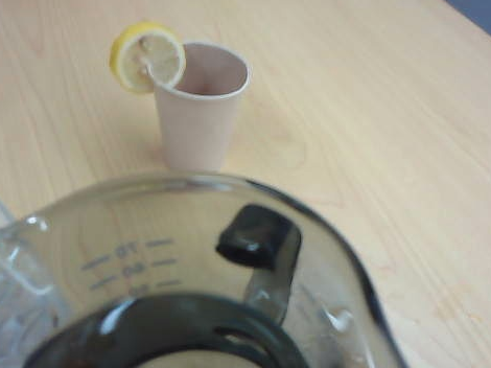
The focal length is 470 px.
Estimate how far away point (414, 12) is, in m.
0.675
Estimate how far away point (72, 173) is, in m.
0.398
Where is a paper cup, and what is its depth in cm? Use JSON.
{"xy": [196, 110], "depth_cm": 34.2}
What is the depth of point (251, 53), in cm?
55.1
